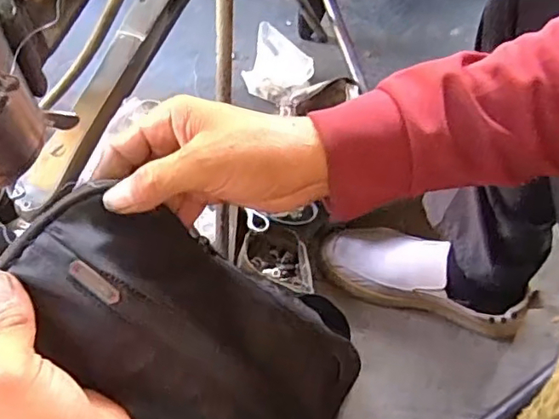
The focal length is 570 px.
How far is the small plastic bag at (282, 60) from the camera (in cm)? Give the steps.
Edge pixels: (282, 33), (252, 96)
Actual size ≈ 11.7 cm
Size in pixels = √((282 − 252)² + (96 − 33)²) = 70 px
Distance = focal length × actual size / size in pixels = 570 × 11.7 / 70 = 95.3 cm
